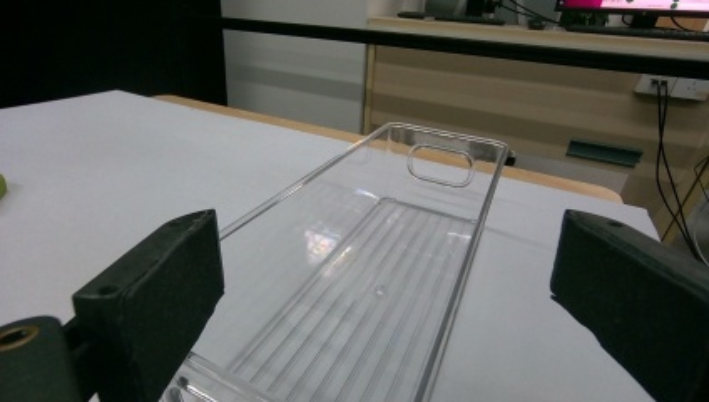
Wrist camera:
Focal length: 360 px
<question>Is the surface at <142, 91> nearer to the camera than the surface at <214, 191>, or the other way round?</question>
<answer>The surface at <214, 191>.</answer>
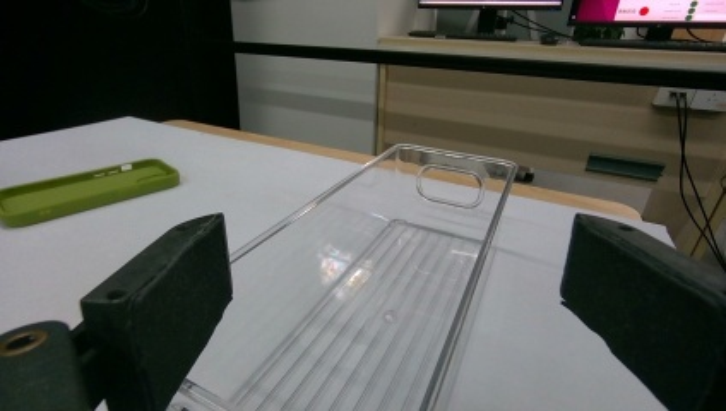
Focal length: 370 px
<question>Is the surface at <408, 86> nearer to the camera than the surface at <363, 393>, or the other way round?</question>
<answer>The surface at <363, 393>.</answer>
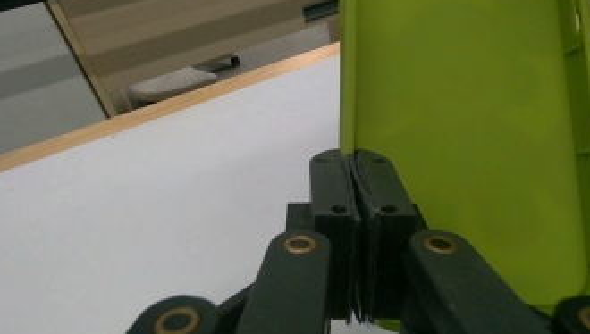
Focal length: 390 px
<question>Is the surface at <102, 47> nearer to the camera than the surface at <530, 213>, or the other way round?</question>
<answer>The surface at <530, 213>.</answer>
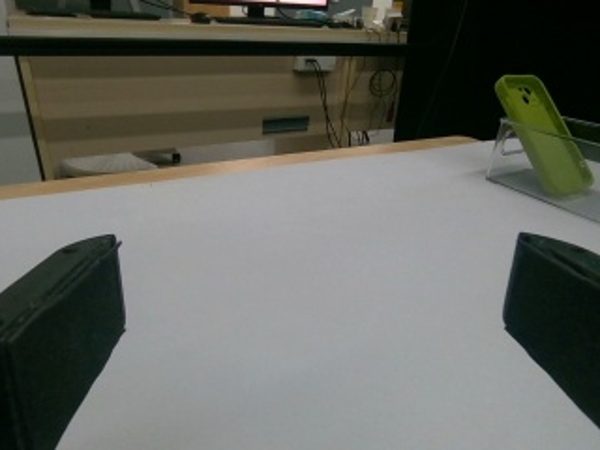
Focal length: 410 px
<question>Is the surface at <250, 74> nearer to the camera than the surface at <460, 419>, or the other way round?</question>
<answer>The surface at <460, 419>.</answer>
